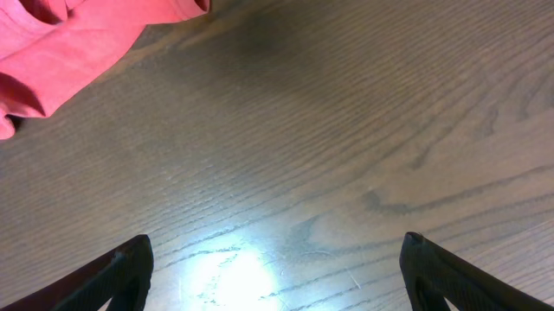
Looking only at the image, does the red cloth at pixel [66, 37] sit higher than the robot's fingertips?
yes

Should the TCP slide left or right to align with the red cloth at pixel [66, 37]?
left

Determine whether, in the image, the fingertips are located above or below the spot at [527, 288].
above

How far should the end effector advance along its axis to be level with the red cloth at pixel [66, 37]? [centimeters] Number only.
17.7

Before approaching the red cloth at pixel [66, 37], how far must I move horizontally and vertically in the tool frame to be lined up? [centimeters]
17.4 left; 6.4 up

